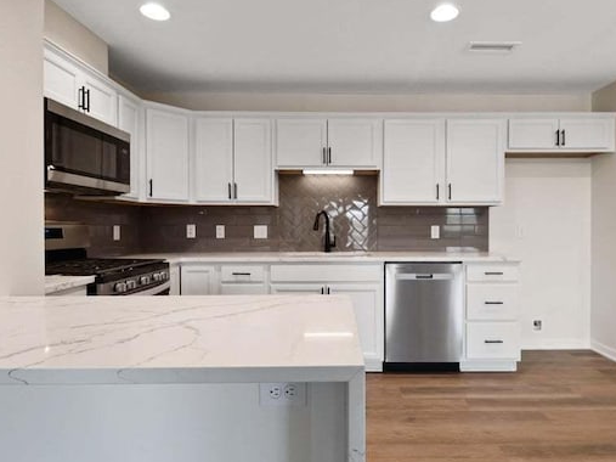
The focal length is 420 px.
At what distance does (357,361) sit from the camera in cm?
87

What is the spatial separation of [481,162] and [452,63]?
0.88 meters

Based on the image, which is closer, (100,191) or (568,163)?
(100,191)

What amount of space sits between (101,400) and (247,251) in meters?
3.01

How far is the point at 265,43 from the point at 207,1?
1.91ft

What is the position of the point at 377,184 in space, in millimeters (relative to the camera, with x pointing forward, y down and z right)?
(3977, -442, 660)

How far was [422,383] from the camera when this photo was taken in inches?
123

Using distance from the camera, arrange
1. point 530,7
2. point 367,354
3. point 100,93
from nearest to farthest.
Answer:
point 530,7 < point 100,93 < point 367,354

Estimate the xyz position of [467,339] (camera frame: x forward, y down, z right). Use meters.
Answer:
(3.36, 0.88, 1.30)

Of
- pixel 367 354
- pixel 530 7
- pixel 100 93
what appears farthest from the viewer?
pixel 367 354

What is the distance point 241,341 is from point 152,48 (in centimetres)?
278

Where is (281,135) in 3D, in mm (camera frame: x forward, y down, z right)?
(3704, -825, -224)

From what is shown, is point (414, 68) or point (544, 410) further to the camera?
point (414, 68)

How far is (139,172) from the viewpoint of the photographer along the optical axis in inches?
134

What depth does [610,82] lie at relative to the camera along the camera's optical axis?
11.7ft

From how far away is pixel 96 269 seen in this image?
8.13 feet

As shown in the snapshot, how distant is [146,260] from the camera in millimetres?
3078

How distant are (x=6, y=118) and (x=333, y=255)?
2.45 metres

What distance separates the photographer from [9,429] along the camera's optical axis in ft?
3.53

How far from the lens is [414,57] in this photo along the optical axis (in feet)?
10.3

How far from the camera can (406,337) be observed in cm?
337

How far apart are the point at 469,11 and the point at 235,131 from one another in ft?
6.83

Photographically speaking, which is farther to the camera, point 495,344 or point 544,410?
point 495,344
